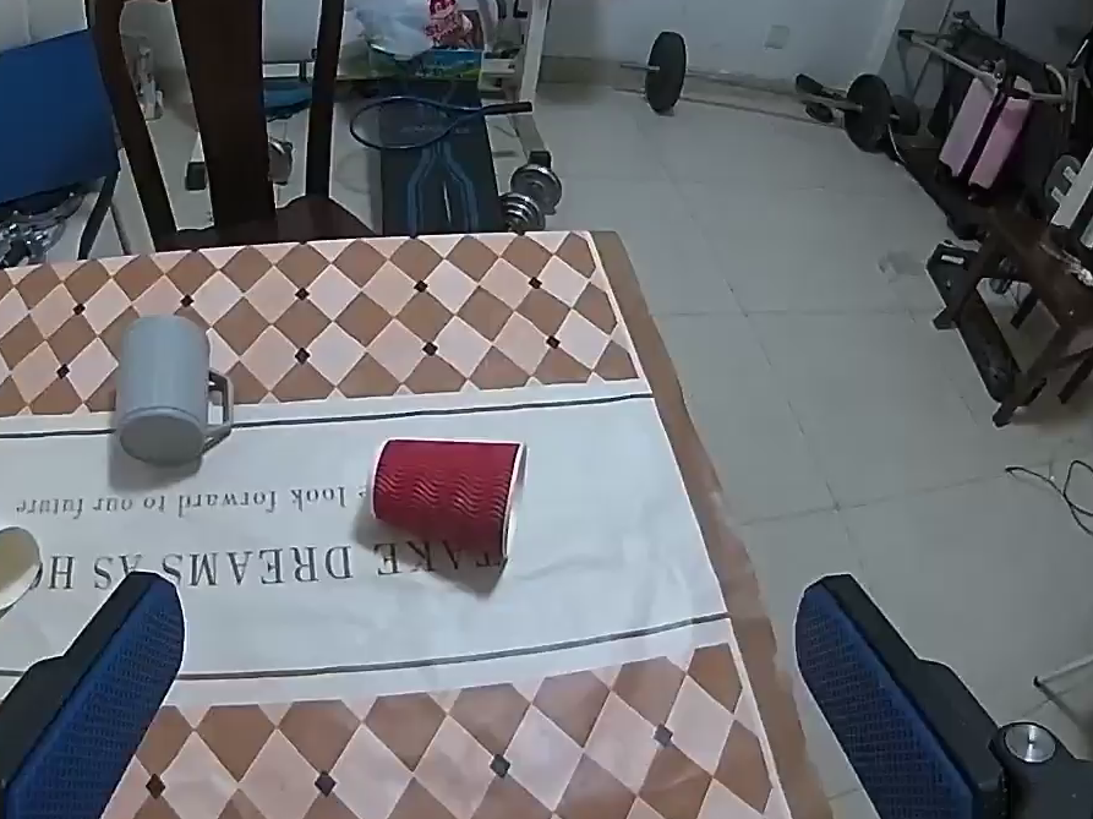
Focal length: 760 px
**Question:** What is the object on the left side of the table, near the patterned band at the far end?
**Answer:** It is a grey mug with a handle.

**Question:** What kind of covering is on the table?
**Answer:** The table has a cloth with brown and pale diamond patterns and a white band with printed text.

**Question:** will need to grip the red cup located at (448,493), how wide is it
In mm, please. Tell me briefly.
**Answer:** The true width of the red cup located at (448,493) is 111 millimetres.

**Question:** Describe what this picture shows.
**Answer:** Two blue-padded gripper fingers reach toward a table holding a grey mug and a red cup lying on its side, with a chair and exercise equipment on the tiled floor beyond.

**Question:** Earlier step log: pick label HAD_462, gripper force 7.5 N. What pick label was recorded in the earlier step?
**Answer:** The recorded pick label was HAD_462.

